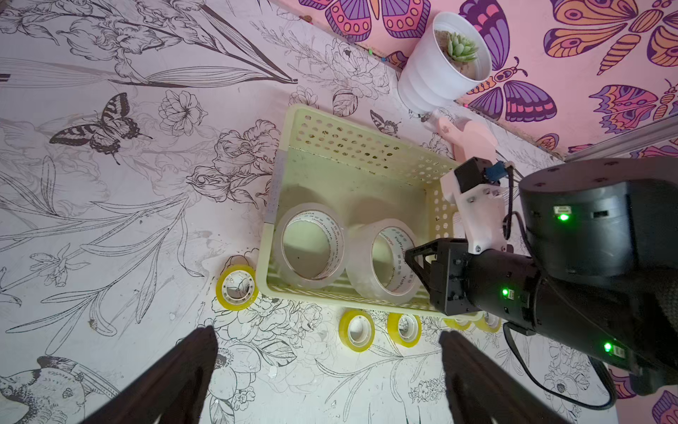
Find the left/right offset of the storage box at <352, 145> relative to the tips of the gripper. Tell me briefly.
That's 3.5 centimeters to the right.
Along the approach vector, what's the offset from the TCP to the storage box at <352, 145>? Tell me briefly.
Roughly 29.2 centimeters ahead of the tips.
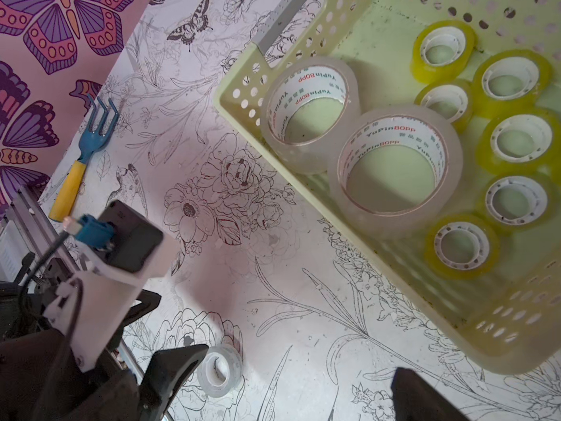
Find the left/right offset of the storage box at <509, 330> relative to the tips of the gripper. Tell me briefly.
That's 14.2 centimeters to the right.
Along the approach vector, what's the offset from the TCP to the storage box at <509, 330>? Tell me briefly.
Roughly 5.5 centimeters ahead of the tips.
